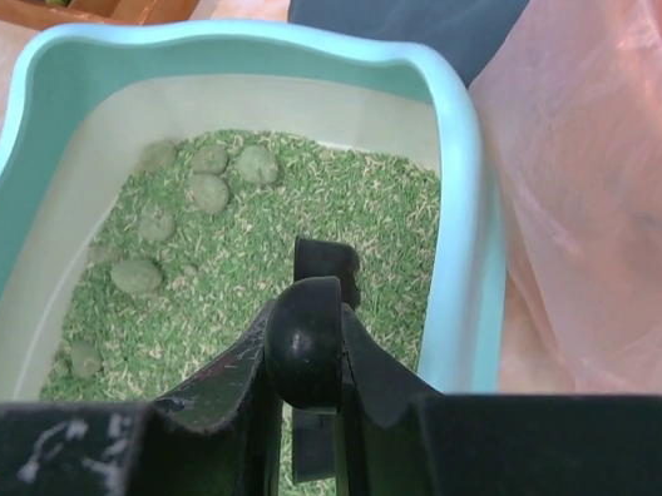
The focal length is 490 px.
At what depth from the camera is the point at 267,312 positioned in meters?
0.130

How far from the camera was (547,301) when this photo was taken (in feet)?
0.712

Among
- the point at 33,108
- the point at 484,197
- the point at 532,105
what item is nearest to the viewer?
the point at 532,105

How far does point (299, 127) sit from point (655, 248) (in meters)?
0.287

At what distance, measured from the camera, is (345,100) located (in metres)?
0.353

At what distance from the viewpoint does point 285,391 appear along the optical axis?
10.2 centimetres

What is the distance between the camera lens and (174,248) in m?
0.405

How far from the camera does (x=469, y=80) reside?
0.386m

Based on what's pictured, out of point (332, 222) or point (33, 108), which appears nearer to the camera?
point (33, 108)

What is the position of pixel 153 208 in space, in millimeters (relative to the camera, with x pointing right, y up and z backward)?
(-149, 33, -408)

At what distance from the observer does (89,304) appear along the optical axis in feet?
1.287

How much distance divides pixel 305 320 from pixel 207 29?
9.14 inches

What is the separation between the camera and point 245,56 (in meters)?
0.303

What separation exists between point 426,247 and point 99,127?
10.76 inches

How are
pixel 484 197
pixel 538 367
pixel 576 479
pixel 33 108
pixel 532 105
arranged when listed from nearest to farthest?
pixel 576 479 → pixel 532 105 → pixel 484 197 → pixel 33 108 → pixel 538 367

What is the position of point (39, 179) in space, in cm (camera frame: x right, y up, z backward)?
(-20.1, 4.7, -33.3)

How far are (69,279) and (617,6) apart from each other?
0.395m

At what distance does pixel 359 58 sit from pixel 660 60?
15.5cm

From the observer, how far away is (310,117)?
0.380 m

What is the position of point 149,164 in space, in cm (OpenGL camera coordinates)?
(-15.7, 7.2, -42.2)

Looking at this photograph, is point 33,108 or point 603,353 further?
point 33,108

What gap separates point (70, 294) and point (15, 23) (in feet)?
1.158
